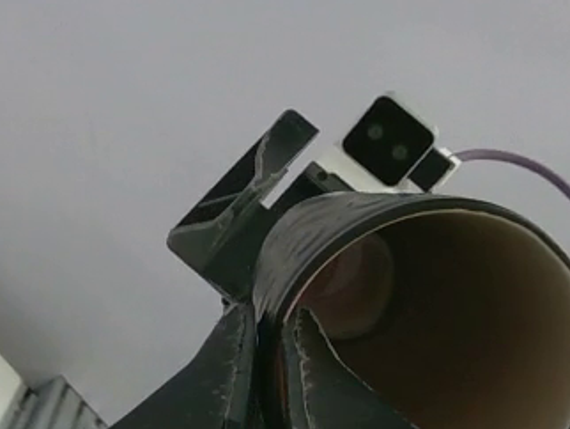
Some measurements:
In this image, the depth of pixel x=423, y=206 is roughly 5.3 inches.
Comparing how far pixel x=505, y=272 and pixel x=436, y=18 are from the camera, the farther is pixel x=436, y=18.
The scene depth at pixel x=462, y=64 is 30.0 inches.
The distance from the camera to pixel x=264, y=169 is 12.2 inches.
The distance from the camera to pixel x=216, y=229 is 11.5 inches.
The distance from the camera to pixel x=478, y=250 is 6.8 inches.
The distance from pixel x=216, y=229 to pixel x=462, y=64 is 21.6 inches.
